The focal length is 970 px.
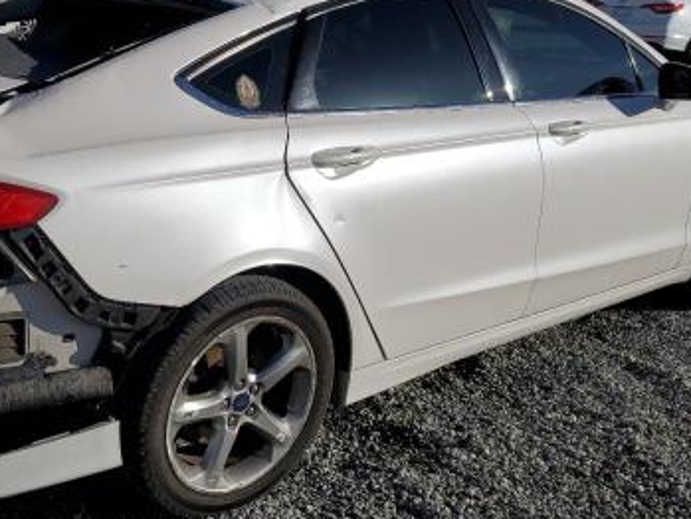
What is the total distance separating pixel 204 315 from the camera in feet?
8.33

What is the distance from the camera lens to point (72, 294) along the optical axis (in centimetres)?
234

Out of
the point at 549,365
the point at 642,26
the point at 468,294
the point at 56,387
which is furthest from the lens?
the point at 642,26

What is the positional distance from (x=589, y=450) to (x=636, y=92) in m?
1.60

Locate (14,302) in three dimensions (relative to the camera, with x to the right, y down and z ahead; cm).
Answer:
(-81, 11, 232)

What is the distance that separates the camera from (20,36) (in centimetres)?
357

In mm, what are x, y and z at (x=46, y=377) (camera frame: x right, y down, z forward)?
(-741, 294, 2361)

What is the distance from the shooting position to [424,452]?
11.0 feet

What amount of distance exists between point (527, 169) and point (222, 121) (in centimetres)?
127

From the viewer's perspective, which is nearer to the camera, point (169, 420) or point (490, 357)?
point (169, 420)

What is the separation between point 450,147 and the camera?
3.21 metres

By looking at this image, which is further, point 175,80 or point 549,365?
point 549,365

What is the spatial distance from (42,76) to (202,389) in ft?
3.37

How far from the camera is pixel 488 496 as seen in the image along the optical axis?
3.10 metres

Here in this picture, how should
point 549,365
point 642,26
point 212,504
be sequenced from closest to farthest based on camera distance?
point 212,504, point 549,365, point 642,26

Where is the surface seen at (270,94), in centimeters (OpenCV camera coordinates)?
(-22, -49, 285)

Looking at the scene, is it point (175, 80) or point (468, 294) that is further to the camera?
point (468, 294)

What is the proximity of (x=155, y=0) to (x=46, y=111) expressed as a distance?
0.89 m

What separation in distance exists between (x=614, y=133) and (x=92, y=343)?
234cm

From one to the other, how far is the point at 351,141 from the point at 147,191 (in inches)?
28.6

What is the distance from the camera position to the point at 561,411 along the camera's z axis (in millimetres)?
3742

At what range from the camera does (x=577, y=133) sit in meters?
3.70

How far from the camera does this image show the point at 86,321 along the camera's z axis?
2.40 m
